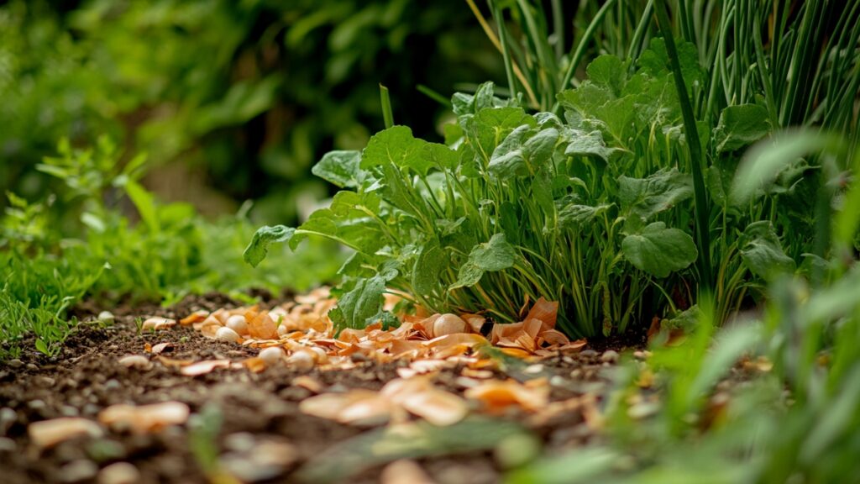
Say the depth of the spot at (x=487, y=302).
It's 110.9 centimeters away.
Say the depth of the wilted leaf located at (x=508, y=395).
It's 77.3 centimeters away.
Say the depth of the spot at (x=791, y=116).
It's 104.2 centimeters away.
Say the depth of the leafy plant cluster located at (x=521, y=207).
It's 105.7 centimeters away.
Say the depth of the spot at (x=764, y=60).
It's 104.2 centimeters away.
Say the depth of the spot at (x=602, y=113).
It's 98.8 centimeters away.
